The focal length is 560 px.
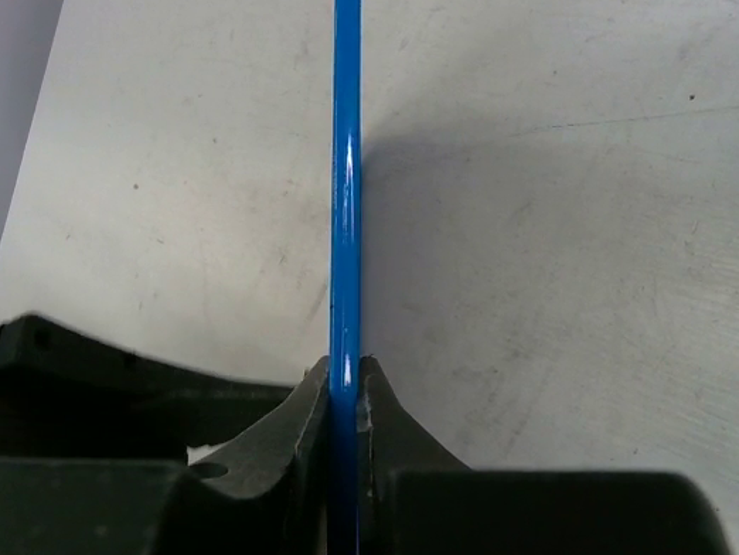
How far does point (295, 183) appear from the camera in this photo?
1.218 feet

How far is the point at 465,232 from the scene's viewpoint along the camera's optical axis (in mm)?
292

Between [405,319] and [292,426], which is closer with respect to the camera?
[292,426]

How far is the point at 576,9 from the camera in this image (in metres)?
0.274

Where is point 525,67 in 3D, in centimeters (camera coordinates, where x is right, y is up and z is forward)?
(7.9, 10.6, 28.5)

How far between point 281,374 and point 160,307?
145 mm

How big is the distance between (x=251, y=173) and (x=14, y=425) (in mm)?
252

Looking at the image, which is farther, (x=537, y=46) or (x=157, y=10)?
(x=157, y=10)

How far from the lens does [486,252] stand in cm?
28.3

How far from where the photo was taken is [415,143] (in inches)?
12.53

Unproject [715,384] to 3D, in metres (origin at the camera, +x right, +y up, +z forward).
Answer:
(0.137, -0.042, 0.216)

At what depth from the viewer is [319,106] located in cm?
36.8

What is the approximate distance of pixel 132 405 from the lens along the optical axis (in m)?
0.224

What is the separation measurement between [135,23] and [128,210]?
18.0 cm

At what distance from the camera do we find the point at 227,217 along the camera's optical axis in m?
0.409

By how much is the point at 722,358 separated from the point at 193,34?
44.4cm

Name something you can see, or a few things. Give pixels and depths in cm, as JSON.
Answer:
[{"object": "grey-white table", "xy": [555, 174], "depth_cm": 26.8}]

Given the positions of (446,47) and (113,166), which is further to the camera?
(113,166)
